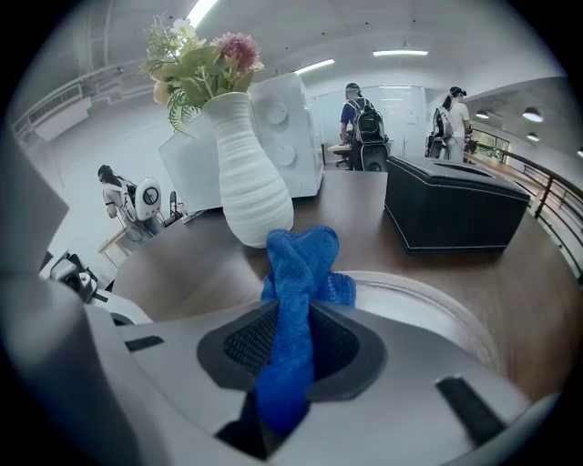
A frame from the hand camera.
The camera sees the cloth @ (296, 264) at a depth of 0.110 meters.
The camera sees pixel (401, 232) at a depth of 0.159 meters.
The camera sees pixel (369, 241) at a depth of 0.175 meters.
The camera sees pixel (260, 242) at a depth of 0.190 meters.
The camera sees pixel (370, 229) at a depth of 0.193 meters.
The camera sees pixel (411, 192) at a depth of 0.127 meters.
